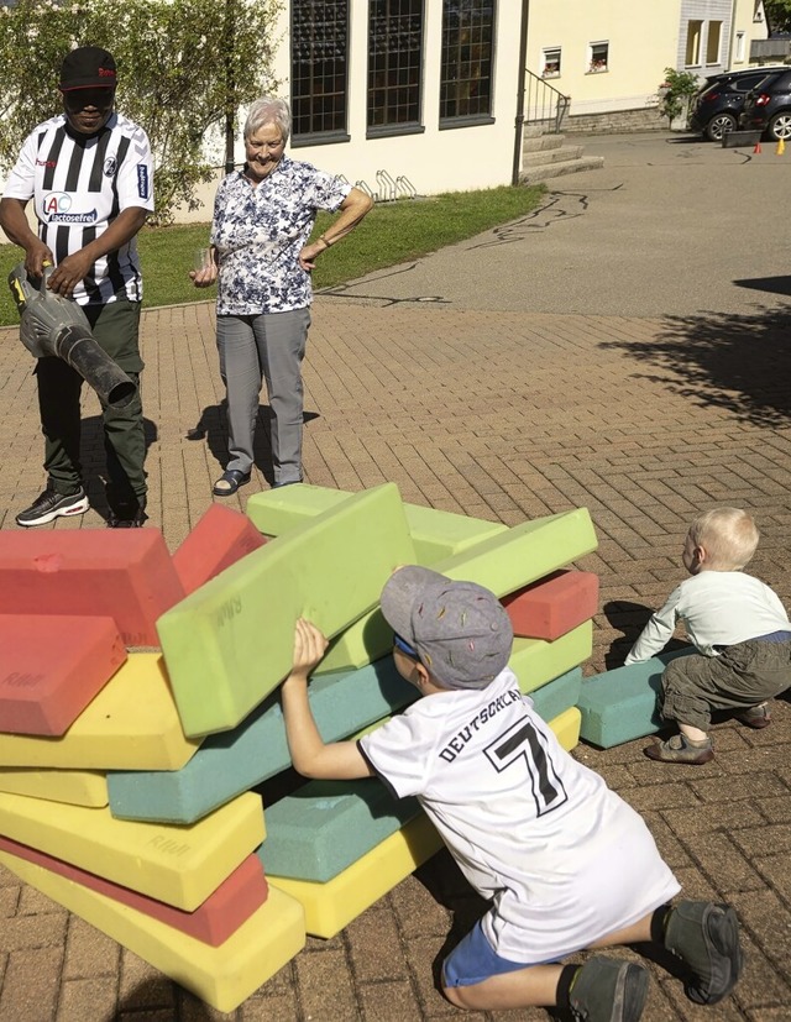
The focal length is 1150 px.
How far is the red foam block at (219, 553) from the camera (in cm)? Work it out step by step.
Edge pixels: (175, 571), (250, 520)
Real span ≈ 26.6 cm
Span in pixels = √((250 − 175)² + (571 − 520)²) = 91 px
Distance = focal length × real span ÷ span in pixels = 1150 × 26.6 ÷ 91 = 336.2 cm
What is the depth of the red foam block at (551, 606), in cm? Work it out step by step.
Edge pixels: (512, 626), (599, 583)
Real span ≈ 30.1 cm
Span in pixels = √((599 − 512)² + (626 − 583)²) = 97 px
Distance = focal length × real span ÷ span in pixels = 1150 × 30.1 ÷ 97 = 356.9 cm
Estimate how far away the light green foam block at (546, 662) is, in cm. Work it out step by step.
Edge pixels: (509, 666), (593, 645)
Real span ≈ 26.6 cm
Span in pixels = √((593 − 509)² + (666 − 645)²) = 87 px
Distance = focal length × real span ÷ span in pixels = 1150 × 26.6 ÷ 87 = 351.6 cm
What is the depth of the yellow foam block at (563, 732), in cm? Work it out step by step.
Edge pixels: (557, 716), (576, 746)
Real span ≈ 11.7 cm
Span in pixels = √((576 − 557)² + (746 − 716)²) = 36 px
Distance = focal length × real span ÷ span in pixels = 1150 × 11.7 ÷ 36 = 373.8 cm
